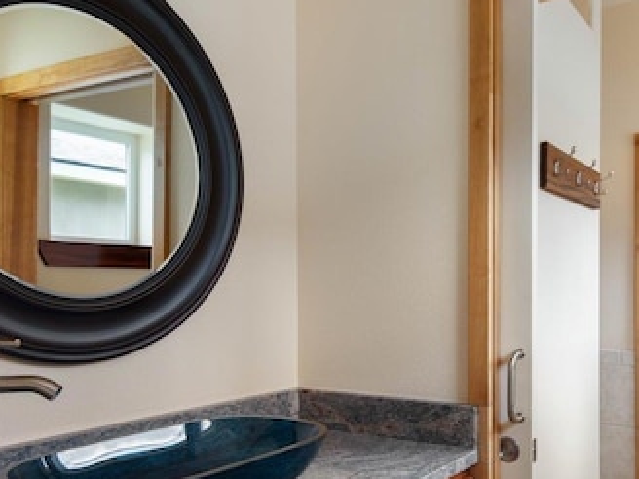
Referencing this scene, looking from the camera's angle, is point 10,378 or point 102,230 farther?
point 102,230

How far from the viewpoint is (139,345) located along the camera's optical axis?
4.96 feet

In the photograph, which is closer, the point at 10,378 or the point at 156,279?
the point at 10,378

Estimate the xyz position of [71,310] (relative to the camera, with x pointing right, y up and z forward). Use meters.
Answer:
(-0.50, -0.15, 1.40)

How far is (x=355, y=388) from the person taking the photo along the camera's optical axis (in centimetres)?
180

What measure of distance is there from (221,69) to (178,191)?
379 mm

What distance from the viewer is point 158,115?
1.64 meters

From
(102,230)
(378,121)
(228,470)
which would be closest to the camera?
(228,470)

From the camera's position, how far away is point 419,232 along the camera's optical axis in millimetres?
1699

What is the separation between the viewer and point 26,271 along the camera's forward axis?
137 centimetres

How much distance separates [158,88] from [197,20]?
0.24 metres

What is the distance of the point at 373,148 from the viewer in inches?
71.4

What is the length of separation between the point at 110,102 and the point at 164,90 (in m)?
0.13

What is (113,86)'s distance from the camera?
157cm

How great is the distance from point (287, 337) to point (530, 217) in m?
0.81

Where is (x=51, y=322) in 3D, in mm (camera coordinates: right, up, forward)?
(-524, -172, 1367)

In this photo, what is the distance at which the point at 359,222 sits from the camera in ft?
6.00

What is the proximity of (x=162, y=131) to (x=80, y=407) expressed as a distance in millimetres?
672

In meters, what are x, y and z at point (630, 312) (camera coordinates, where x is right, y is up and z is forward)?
(1.55, -0.36, 2.94)

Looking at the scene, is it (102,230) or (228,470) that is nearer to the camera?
(228,470)

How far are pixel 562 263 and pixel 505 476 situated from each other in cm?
68

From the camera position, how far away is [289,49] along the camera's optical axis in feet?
6.53

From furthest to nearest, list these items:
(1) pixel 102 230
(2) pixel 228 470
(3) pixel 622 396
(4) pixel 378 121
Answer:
(3) pixel 622 396, (4) pixel 378 121, (1) pixel 102 230, (2) pixel 228 470
